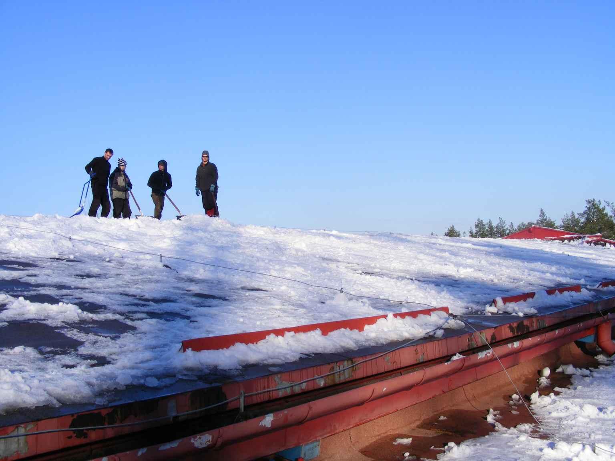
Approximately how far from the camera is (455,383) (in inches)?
185

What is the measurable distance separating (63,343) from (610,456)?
12.7ft

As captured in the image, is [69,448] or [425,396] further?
[425,396]

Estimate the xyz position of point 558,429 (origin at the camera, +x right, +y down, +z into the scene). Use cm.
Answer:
(213, 169, 486)

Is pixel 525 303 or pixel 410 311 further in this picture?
pixel 525 303

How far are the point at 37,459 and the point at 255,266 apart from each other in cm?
597

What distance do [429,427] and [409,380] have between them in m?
0.92

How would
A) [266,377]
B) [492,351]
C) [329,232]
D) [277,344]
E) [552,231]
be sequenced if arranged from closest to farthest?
[266,377], [277,344], [492,351], [329,232], [552,231]

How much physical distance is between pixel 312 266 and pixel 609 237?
6193 cm

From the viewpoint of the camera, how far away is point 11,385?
9.23 ft

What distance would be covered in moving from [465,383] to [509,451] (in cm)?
71

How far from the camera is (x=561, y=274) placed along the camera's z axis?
11703mm

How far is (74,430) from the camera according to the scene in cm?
241

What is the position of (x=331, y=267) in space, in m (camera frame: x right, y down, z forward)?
(0.39, 0.59, 9.17)

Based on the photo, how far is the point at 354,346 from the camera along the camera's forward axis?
439 cm

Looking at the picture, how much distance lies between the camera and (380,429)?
4.32 m

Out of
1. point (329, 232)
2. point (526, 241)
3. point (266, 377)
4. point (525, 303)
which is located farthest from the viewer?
point (526, 241)

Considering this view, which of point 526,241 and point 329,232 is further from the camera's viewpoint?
point 526,241

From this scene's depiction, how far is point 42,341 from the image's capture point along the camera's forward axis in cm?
381

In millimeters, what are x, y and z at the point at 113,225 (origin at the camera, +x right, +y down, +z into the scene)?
(-3326, -79, 9781)

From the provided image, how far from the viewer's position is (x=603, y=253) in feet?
64.3

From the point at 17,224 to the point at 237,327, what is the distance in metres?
5.72

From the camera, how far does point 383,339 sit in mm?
4688
